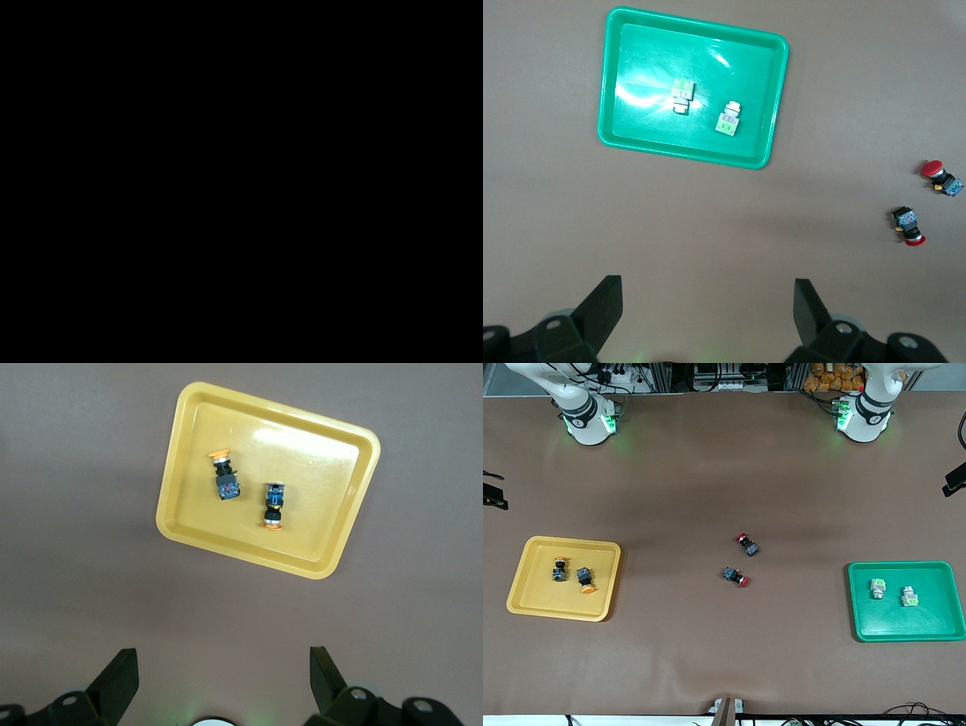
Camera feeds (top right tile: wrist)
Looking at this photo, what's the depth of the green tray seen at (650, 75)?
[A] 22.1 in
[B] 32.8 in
A
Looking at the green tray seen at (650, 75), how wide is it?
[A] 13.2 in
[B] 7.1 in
A
